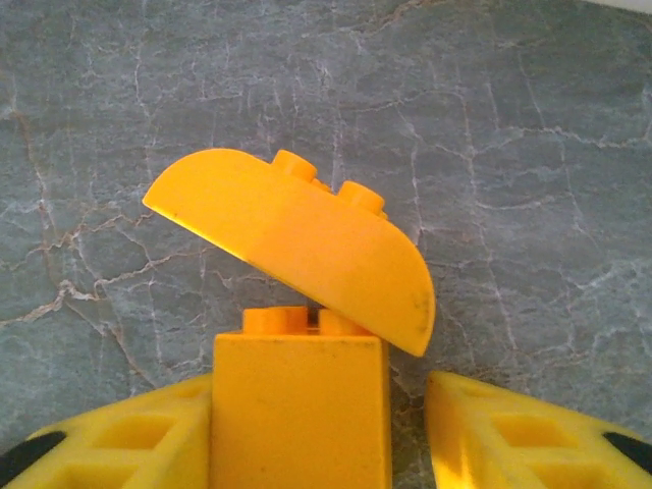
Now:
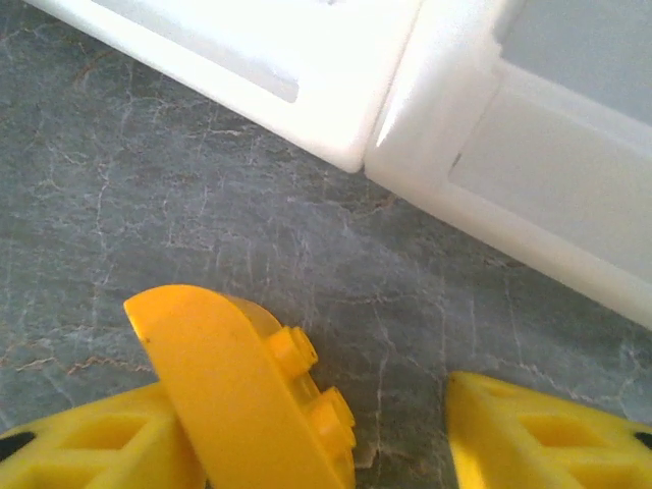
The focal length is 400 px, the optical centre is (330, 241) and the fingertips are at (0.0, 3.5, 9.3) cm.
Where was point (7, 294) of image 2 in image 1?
[74, 173]
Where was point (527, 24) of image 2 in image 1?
out of view
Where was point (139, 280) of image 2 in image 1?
[182, 135]
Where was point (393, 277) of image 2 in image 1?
[411, 79]
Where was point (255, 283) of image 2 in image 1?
[285, 113]
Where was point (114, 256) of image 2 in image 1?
[157, 120]
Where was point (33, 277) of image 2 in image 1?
[92, 154]
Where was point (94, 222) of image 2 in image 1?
[135, 97]
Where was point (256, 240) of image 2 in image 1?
[280, 77]
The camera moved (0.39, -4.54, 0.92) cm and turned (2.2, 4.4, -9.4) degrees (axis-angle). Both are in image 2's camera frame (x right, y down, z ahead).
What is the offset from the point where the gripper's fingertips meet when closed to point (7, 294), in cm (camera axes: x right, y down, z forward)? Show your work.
Match in image 1: (74, 173)
Lens distortion: small
Without the rotation = (74, 173) rotated by (-2.2, -4.4, 9.4) degrees = (45, 140)
Parallax in y = 140 - 294 = -154 px
Pixels from centre = 140 - 241 = -101 px
Depth = (focal length * move down - pixels from centre * move ahead) / parallax = (400 * (-4.54) - (-101) * 0.92) / (-154) = (-1816 - (-92.92)) / (-154) = -1723.08 / (-154) = 11.2 cm
Right of the camera ≈ -9.2 cm
Down from the camera ≈ 1.5 cm
From the fingertips = (right, down, depth) - fingertips = (-9.2, 1.5, 11.2) - (0.0, 3.5, 9.3) = (-9.2, -2.0, 1.9) cm
Would closing now pinch that exact spot? no
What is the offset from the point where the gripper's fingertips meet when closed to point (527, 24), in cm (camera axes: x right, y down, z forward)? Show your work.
Match in image 1: out of view, so can't triangulate
Depth by eye ≈ 10.8 cm
Right of the camera = (x - centre x) * depth / focal length = (527 - 330) * 10.8 / 400 = 5.3 cm
Down from the camera = (y - centre y) * depth / focal length = (24 - 241) * 10.8 / 400 = -5.9 cm
From the fingertips = (right, down, depth) - fingertips = (5.3, -5.9, 10.8) - (0.0, 3.5, 9.3) = (5.3, -9.4, 1.5) cm
Would closing now pinch that exact spot? no
